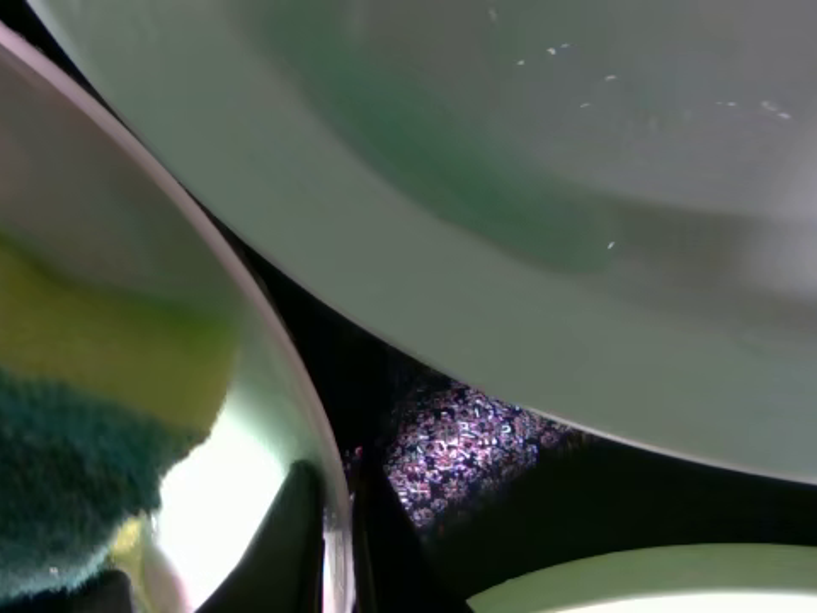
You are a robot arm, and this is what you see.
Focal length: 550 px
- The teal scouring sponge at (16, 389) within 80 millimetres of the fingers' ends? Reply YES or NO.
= YES
